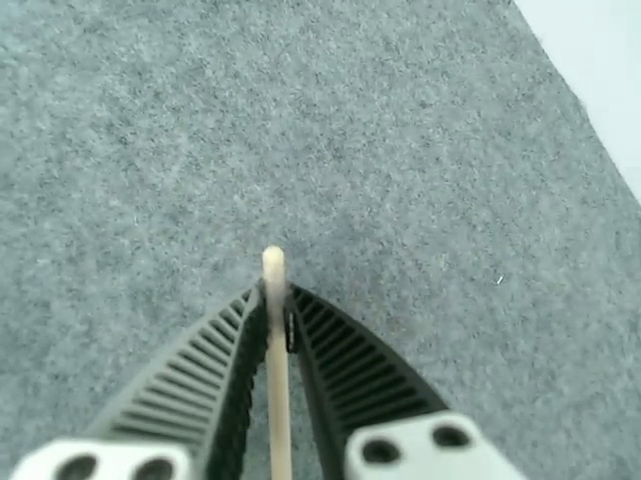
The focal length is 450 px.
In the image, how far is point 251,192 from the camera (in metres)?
0.186

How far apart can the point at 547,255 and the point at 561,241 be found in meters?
0.017

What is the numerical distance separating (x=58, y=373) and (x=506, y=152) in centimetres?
24.4

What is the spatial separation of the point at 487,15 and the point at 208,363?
11.13 inches

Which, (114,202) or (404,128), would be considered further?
(404,128)

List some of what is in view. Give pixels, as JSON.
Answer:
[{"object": "stick", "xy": [274, 340]}]

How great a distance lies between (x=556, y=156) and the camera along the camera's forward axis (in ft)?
0.932

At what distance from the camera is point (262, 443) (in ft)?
0.540

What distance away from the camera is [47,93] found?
0.159m

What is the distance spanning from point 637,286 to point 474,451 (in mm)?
287

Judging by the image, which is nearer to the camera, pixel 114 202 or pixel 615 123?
pixel 114 202

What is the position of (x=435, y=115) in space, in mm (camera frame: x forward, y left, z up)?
(245, -62, 68)

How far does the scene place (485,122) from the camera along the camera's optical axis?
262 mm

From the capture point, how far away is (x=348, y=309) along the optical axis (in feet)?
0.637

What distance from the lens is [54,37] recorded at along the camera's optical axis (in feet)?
0.538

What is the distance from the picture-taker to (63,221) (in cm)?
15.2

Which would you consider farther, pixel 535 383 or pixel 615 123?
pixel 615 123

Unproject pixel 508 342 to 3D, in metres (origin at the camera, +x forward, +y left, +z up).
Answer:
(0.232, -0.096, -0.052)
